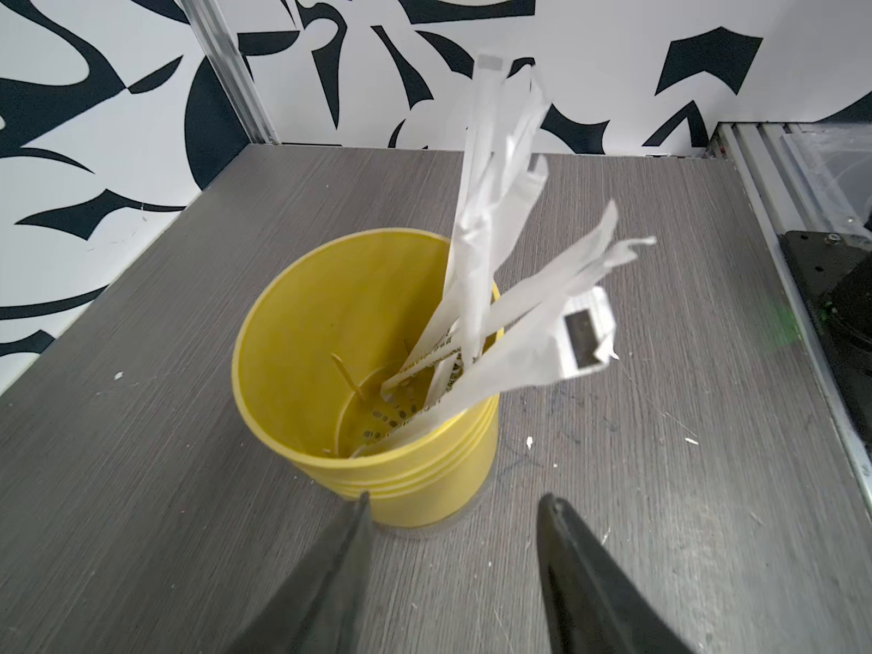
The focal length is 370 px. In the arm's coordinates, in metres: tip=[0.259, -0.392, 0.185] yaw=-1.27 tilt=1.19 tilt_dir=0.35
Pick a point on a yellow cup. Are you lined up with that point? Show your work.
Yellow cup: pixel (352, 301)
Going straight down, the gripper lands at: (482, 596)
Offset right in the picture ~ -0.059 m
Offset up in the picture ~ 0.116 m
Picture right, in the arm's axes = (cos(yaw), sin(yaw)) = (cos(-1.27), sin(-1.27)) = (0.296, -0.955)
Picture up, in the arm's axes = (-sin(yaw), cos(yaw)) = (0.955, 0.296)
Move = offset right * picture right + offset up * picture up = -0.059 * (0.296, -0.955) + 0.116 * (0.955, 0.296) = (0.093, 0.091) m
Target = tip + move = (0.259, -0.392) + (0.093, 0.091) = (0.352, -0.301) m
Distance to move = sqrt(0.093**2 + 0.091**2) = 0.130 m
Lined up (within 0.02 m)? 0.130 >= 0.02, so no
